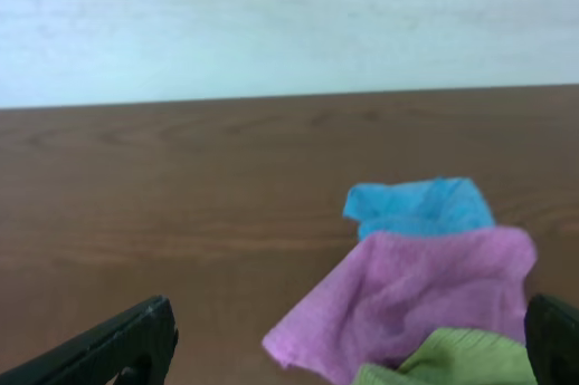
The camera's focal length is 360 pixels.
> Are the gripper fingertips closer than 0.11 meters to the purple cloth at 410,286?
No.
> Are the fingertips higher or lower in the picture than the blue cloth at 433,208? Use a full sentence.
The fingertips are lower in the picture.
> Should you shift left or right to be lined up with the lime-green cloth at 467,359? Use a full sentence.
Compared with the jaws, the lime-green cloth at 467,359 is off to the right.
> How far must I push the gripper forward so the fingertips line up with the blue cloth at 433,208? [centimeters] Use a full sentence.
Projected onto the approach axis, the distance from the fingertips to the blue cloth at 433,208 comes to 30.2 centimeters.
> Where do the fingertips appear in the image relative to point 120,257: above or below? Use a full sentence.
In the image, the fingertips are below point 120,257.
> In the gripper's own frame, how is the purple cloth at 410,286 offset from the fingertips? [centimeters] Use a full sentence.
The gripper should go 5.6 centimeters right, 13.2 centimeters down and 17.6 centimeters forward.
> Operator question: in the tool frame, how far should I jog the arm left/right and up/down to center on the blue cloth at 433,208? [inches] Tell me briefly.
You'd move 3.9 inches right and 4.8 inches down.
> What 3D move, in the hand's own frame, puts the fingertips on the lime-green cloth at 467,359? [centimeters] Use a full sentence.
It's 9.0 centimeters right, 15.1 centimeters down and 11.7 centimeters forward in the gripper's frame.
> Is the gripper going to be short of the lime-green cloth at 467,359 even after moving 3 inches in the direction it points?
Yes.
